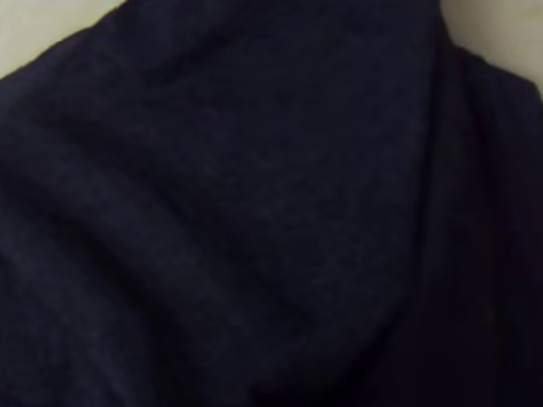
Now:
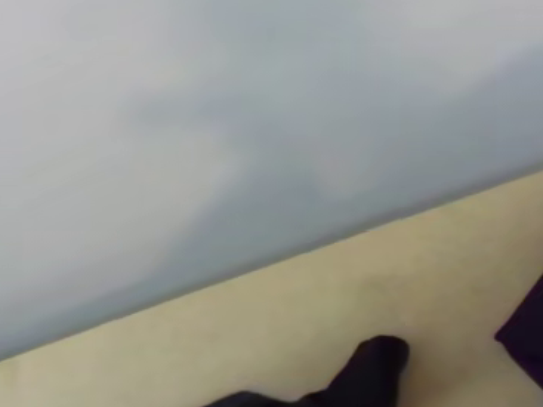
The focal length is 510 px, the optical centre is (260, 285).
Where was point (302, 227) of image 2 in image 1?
out of view
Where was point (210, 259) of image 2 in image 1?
out of view
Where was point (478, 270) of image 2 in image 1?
out of view
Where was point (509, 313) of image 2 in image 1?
out of view
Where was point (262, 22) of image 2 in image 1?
out of view
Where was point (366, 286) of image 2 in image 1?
out of view
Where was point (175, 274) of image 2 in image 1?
out of view
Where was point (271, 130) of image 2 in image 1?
out of view
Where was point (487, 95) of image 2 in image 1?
out of view
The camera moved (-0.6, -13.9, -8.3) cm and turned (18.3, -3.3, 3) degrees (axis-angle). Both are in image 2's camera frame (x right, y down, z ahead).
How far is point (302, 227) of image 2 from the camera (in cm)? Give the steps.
Same point in image 1: out of view, so can't triangulate
Estimated depth ≈ 38.6 cm
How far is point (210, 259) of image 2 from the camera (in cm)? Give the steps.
Same point in image 1: out of view, so can't triangulate
Estimated depth ≈ 39.7 cm
